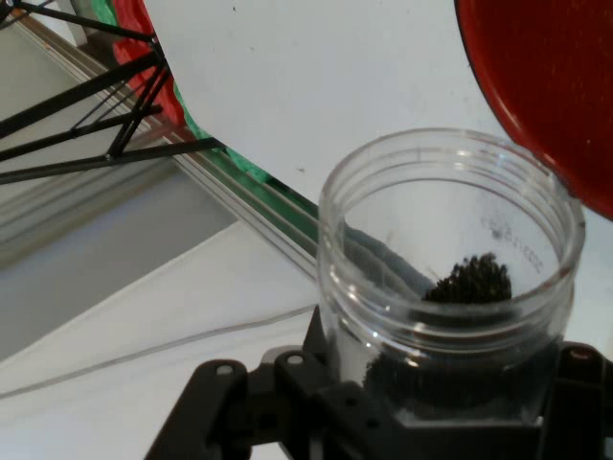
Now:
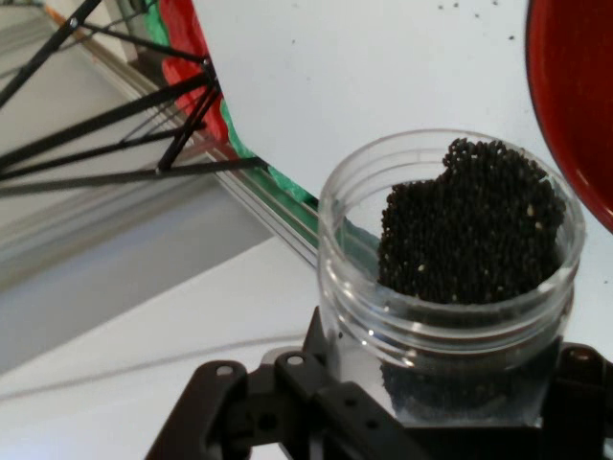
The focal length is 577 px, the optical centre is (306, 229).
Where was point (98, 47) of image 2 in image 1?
[46, 31]
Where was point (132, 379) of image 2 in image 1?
[97, 376]
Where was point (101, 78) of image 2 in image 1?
[50, 63]
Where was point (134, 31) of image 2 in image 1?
[81, 12]
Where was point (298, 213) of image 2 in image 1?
[260, 195]
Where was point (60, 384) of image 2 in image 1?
[21, 386]
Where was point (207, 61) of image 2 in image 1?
[155, 40]
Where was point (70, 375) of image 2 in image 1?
[31, 376]
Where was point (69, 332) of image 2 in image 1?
[28, 331]
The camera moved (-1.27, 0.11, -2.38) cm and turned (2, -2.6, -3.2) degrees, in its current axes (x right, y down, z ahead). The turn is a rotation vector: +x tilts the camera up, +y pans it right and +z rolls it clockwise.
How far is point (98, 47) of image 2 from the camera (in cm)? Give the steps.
Same point in image 1: (46, 31)
Lens distortion: small
Corrected for the turn = (46, 31) rotated by (-2, 2.6, 3.2) degrees = (90, 44)
Disparity in x = 90 - 98 = -8 px, too small to triangulate
Estimated depth ≈ 174.3 cm
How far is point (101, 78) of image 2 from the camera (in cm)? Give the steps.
Same point in image 1: (50, 63)
Lens distortion: small
Corrected for the turn = (50, 63) rotated by (-2, 2.6, 3.2) degrees = (92, 75)
Disparity in x = 92 - 101 = -9 px, too small to triangulate
Estimated depth ≈ 167.3 cm
